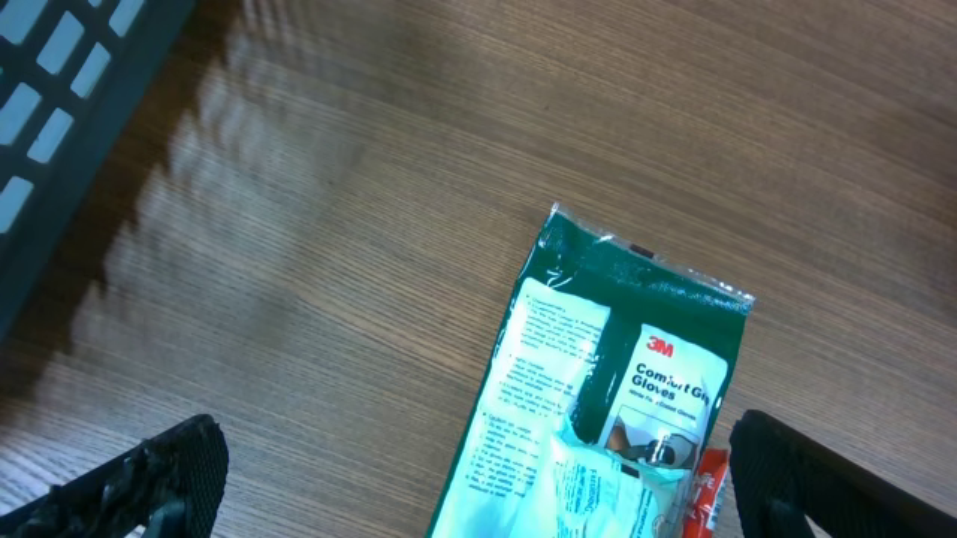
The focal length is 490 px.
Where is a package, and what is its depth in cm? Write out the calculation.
Position in the image: (622, 329)
Opposite edges: (488, 369), (704, 445)
Apparent size = √((704 - 488)² + (445 - 369)²) = 229 px
Physical size ≈ 12.7 cm
Distance from the camera = focal length · physical size / apparent size = 490 · 12.7 / 229 = 27.2 cm
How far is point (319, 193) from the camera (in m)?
0.285
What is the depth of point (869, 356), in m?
0.297
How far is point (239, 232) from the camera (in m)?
0.277
